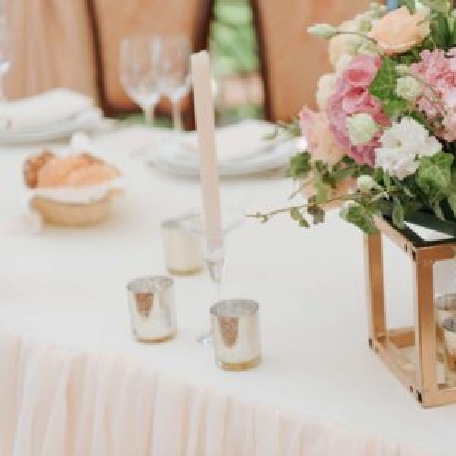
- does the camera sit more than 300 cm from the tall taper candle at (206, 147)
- No
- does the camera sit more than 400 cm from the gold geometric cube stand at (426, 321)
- No
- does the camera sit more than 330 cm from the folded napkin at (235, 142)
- No
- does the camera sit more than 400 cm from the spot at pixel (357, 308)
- No
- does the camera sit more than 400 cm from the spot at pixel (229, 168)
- No
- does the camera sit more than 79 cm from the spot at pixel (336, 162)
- Yes
